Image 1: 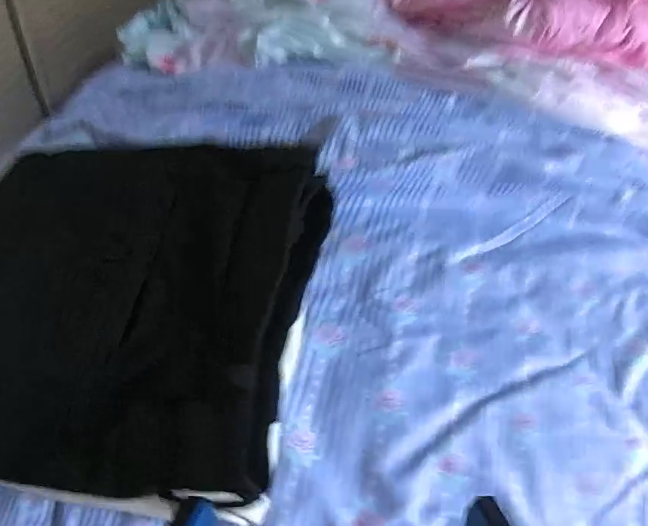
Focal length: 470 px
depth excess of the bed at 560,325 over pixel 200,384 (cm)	14.8
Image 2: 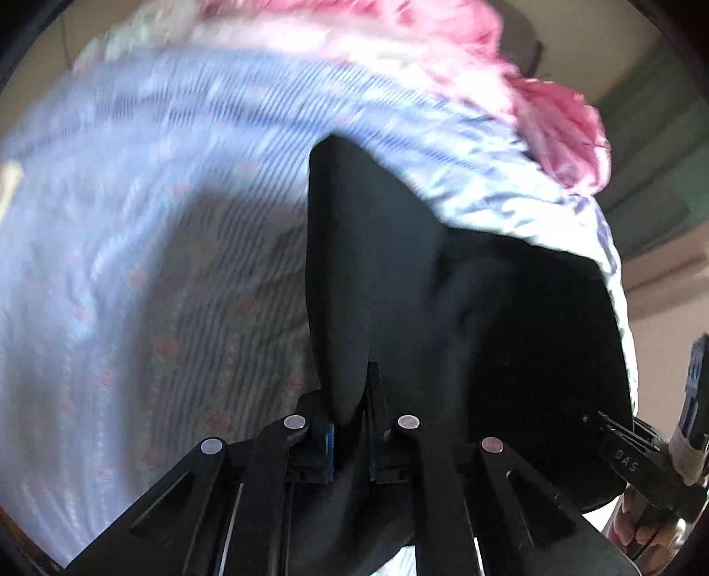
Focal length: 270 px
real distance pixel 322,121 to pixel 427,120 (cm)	13.2
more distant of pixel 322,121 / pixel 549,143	pixel 549,143
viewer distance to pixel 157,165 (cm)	19.0
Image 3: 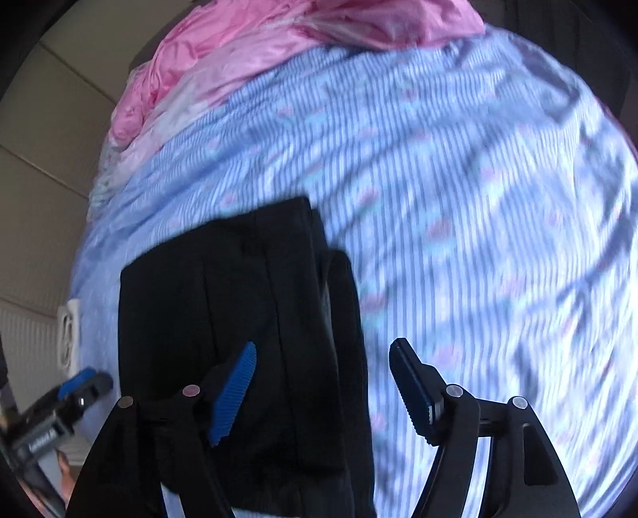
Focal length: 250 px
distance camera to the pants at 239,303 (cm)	18.8
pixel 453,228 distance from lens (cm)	15.7
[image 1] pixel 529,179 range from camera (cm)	43.4
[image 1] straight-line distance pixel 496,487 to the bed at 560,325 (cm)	15.5
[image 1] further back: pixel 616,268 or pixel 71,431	pixel 616,268
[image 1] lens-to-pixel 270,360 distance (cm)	22.3
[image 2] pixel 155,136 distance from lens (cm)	19.6
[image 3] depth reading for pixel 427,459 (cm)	12.6
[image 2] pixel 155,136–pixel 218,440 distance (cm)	30.6
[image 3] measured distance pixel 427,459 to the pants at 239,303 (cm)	18.9
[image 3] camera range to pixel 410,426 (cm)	13.8
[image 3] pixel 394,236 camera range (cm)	17.3
